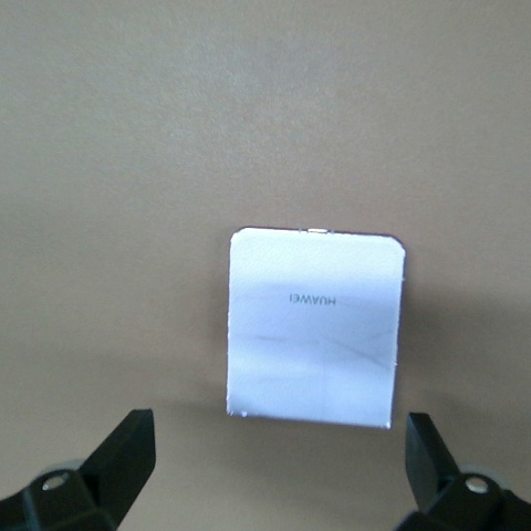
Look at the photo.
Vertical direction from the gripper axis to the lilac-white phone at 313,325 in wrist view: Up.
lateral correction for the lilac-white phone at 313,325: Right.
fingertip plane to the lilac-white phone at 313,325: 2.6 centimetres.
